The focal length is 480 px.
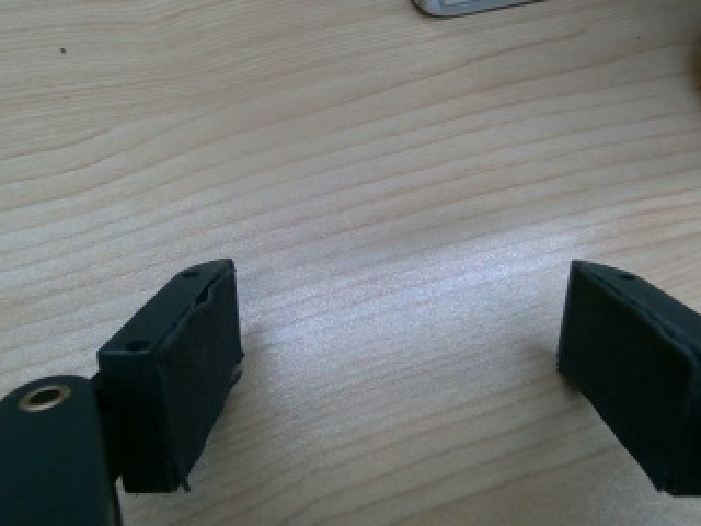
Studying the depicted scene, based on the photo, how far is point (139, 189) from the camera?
5.04 inches

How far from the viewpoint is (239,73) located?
0.493 feet

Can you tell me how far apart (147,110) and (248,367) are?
0.287ft

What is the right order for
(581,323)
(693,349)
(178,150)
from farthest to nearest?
1. (178,150)
2. (581,323)
3. (693,349)

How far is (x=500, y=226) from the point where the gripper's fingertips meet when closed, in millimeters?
34

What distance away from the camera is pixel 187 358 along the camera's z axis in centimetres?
6.9

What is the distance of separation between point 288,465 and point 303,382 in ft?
0.06

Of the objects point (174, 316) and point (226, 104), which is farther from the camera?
point (226, 104)

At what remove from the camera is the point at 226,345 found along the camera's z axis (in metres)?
0.08

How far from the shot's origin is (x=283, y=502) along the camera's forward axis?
9.1 cm

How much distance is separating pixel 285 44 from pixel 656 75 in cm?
11.9

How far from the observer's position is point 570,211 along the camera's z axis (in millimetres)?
124

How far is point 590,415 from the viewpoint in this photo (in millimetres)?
99

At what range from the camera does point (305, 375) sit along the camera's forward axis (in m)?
0.10

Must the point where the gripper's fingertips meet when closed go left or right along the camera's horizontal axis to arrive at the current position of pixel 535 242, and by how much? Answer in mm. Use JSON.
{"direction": "right", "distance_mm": 36}

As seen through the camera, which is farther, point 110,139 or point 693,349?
point 110,139

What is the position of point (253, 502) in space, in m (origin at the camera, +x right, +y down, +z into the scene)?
(-0.019, 0.046, 0.091)

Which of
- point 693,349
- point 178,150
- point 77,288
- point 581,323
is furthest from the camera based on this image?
point 178,150

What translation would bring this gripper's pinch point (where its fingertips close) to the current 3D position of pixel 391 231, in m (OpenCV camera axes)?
(0.000, -0.016, 0.008)

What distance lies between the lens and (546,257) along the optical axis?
117 millimetres

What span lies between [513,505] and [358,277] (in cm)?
5.8

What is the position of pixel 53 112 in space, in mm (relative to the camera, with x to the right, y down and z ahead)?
(-89, -45, 142)

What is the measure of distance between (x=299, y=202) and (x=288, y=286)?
0.03 metres

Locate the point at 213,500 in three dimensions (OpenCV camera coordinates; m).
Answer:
(-0.026, 0.046, 0.091)

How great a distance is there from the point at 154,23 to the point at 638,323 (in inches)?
6.74

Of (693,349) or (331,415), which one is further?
(331,415)

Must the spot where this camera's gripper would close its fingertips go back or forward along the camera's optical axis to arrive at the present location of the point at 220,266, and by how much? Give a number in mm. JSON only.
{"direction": "back", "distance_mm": 28}
